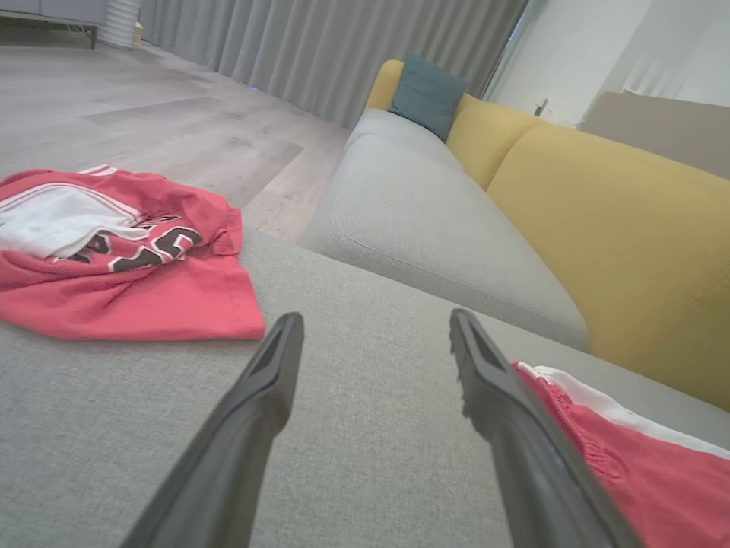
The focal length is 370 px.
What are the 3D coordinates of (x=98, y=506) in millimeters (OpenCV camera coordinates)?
(-117, 102, 155)

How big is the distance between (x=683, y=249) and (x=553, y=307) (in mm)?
237

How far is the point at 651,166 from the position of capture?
0.811m

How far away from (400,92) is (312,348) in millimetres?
2637

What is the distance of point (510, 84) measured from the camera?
2777mm

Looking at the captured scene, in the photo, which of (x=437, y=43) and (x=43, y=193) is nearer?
(x=43, y=193)

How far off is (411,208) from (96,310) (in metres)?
0.610

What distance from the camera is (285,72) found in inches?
133.93

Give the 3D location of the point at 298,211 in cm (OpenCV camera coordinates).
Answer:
(-26.0, -24.2, 147.6)

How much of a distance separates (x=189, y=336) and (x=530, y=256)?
804 millimetres

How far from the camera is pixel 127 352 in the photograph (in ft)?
0.730

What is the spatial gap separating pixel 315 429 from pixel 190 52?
13.197 feet

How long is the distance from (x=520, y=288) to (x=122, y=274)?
0.608 m

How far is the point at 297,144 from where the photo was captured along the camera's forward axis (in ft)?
7.690

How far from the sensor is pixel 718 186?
0.646m

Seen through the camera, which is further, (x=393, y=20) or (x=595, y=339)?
(x=393, y=20)

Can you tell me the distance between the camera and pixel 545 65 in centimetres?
230.4

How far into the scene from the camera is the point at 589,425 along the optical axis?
0.306 metres

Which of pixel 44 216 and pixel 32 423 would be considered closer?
pixel 32 423

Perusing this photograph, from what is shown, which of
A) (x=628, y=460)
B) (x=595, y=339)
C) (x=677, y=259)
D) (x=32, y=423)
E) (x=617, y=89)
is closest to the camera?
(x=32, y=423)

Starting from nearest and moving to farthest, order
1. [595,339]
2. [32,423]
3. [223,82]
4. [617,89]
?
1. [32,423]
2. [595,339]
3. [617,89]
4. [223,82]

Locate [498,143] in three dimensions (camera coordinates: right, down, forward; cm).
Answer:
(59.6, -58.3, 166.3)

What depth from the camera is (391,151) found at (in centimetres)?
123.2
